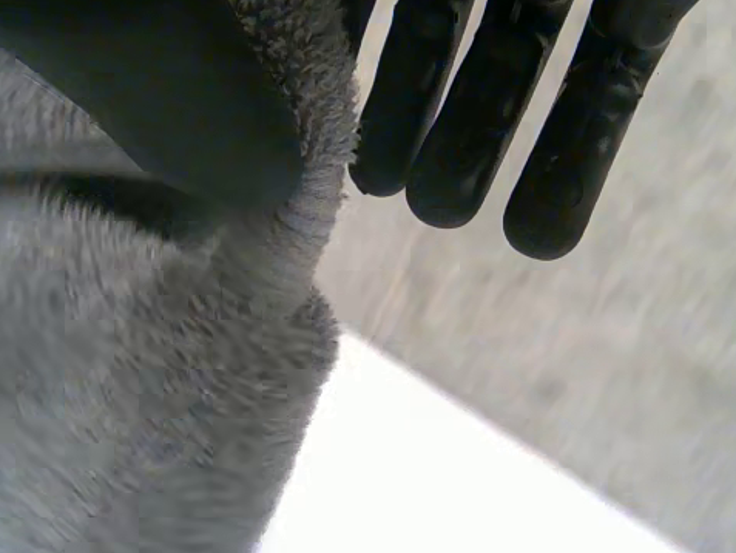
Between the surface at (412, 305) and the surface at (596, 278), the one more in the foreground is the surface at (596, 278).
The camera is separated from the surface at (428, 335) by 71.4 centimeters.
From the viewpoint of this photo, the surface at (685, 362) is 58.8 centimeters away.
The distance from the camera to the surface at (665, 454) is 60.6 centimeters.
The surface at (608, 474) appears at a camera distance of 63.4 centimeters.
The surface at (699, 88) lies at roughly 55.1 centimeters from the camera.
